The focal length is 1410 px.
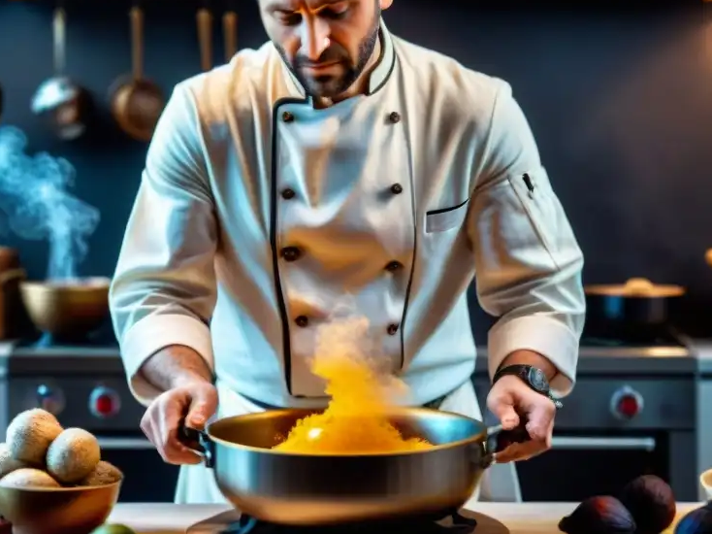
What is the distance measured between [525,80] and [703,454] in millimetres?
1146

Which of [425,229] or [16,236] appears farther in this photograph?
[16,236]

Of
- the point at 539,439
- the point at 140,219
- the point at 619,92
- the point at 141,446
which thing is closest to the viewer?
the point at 539,439

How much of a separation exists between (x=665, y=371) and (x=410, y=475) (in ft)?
5.95

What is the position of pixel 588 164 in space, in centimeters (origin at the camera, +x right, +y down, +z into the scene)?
(63, -28, 383)

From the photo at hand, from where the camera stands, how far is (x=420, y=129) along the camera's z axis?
219 centimetres

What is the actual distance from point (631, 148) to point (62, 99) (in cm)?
153

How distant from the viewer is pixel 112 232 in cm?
383

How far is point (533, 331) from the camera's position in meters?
2.02

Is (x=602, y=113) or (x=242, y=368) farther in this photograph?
(x=602, y=113)

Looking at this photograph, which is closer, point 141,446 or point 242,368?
point 242,368

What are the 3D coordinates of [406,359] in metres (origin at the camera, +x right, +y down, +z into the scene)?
(0.08, 0.15, 2.25)

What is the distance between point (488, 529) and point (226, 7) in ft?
7.81

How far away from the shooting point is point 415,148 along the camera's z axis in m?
2.18

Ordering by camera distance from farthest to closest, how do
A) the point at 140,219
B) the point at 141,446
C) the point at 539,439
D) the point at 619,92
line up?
1. the point at 619,92
2. the point at 141,446
3. the point at 140,219
4. the point at 539,439

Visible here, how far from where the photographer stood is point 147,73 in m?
3.80

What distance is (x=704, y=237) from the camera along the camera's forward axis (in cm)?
383

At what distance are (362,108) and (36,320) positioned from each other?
1.51 meters

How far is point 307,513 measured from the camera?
1521 mm

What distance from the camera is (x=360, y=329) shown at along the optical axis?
2157 millimetres

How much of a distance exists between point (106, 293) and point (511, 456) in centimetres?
177

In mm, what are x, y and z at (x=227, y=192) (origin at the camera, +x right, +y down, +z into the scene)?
(-198, -115, 2176)

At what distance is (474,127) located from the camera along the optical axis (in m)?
2.18
